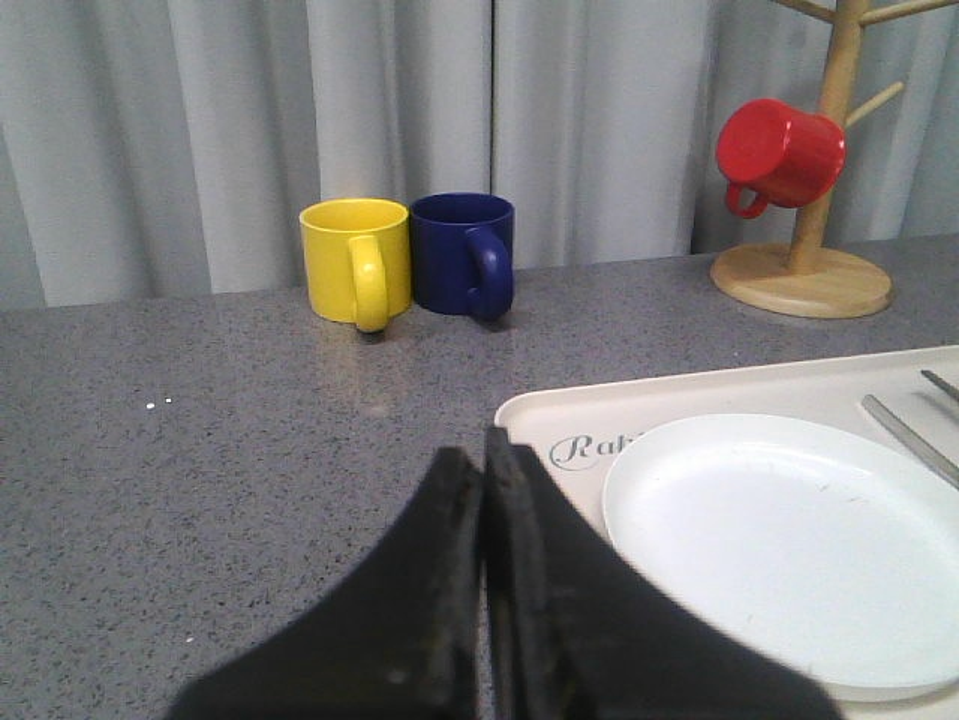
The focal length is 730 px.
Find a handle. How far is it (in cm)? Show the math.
Position in the image: (370, 300)
Edges: (364, 235), (373, 331)
Size in the image = √((373 − 364)² + (331 − 235)²) = 96 px
Actual size ≈ 7.4 cm
Distance = focal length × actual size / size in the image = 730 × 7.4 / 96 = 56.3 cm
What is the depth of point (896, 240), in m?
0.764
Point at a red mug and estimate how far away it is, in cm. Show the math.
Position in the image: (781, 150)
Edges: (719, 165), (844, 140)
Size in the image = √((844 − 719)² + (165 − 140)²) = 127 px
Actual size ≈ 9.3 cm
Distance = focal length × actual size / size in the image = 730 × 9.3 / 127 = 53.5 cm
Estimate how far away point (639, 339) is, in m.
0.573
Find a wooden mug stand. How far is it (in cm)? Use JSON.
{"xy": [803, 278], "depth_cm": 64.7}
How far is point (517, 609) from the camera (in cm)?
8.6
